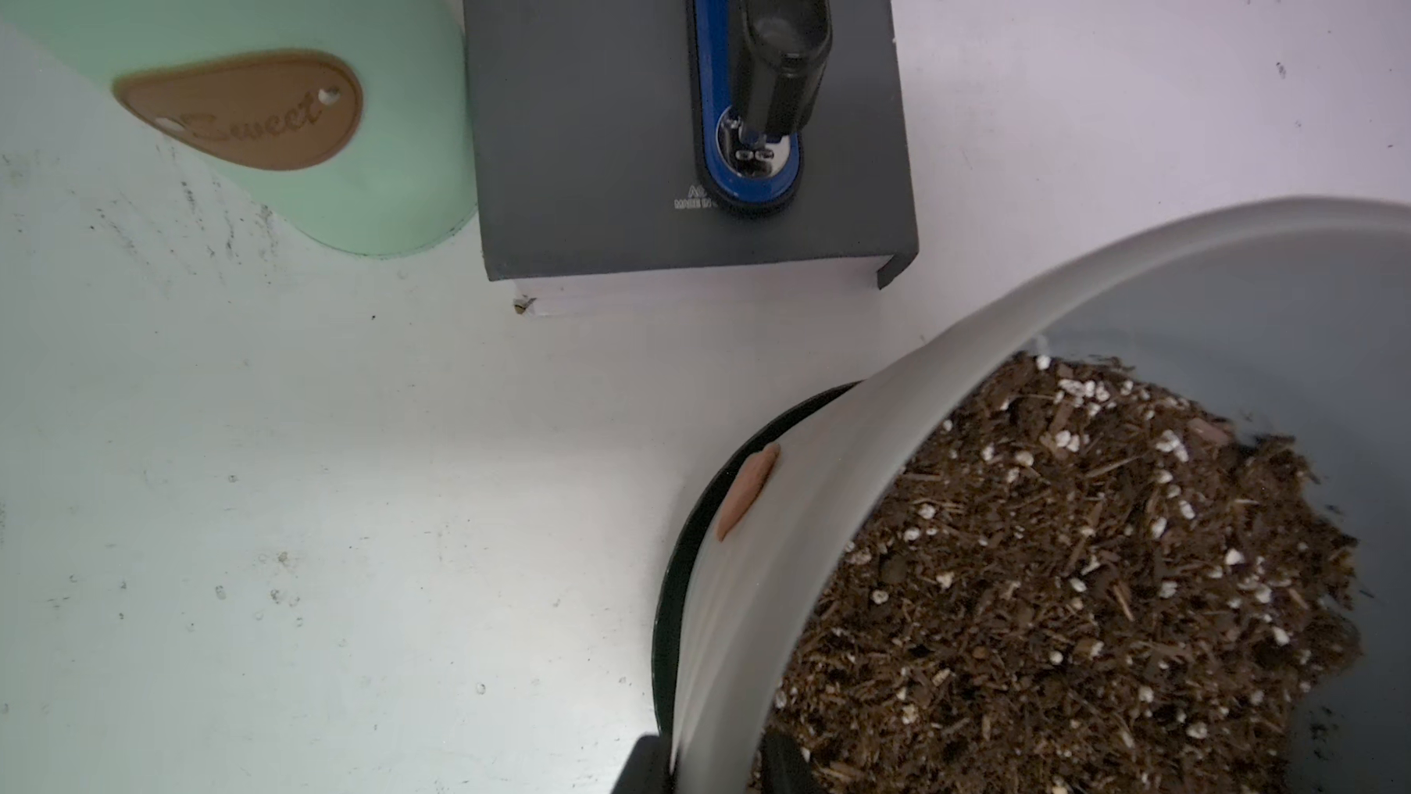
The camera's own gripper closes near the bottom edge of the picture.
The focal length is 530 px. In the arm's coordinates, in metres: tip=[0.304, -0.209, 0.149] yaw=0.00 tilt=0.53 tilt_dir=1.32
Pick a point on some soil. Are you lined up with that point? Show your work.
Soil: pixel (1076, 630)
Going straight down, the gripper lands at: (721, 759)
Gap right in the image ~ 0.099 m
Gap up in the image ~ 0.011 m
Image right, in the arm's axes = (cos(yaw), sin(yaw)) = (cos(0.00), sin(0.00)) = (1.000, 0.000)
Image up, in the arm's axes = (-sin(yaw), cos(yaw)) = (0.000, 1.000)
Move = gap right * image right + gap up * image up = 0.099 * (1.000, 0.000) + 0.011 * (0.000, 1.000) = (0.099, 0.011) m
New position = tip + move = (0.304, -0.209) + (0.099, 0.011) = (0.403, -0.198) m
Length of the move = sqrt(0.099**2 + 0.011**2) = 0.100 m
Lined up (within 0.02 m)? 0.100 >= 0.02, so no
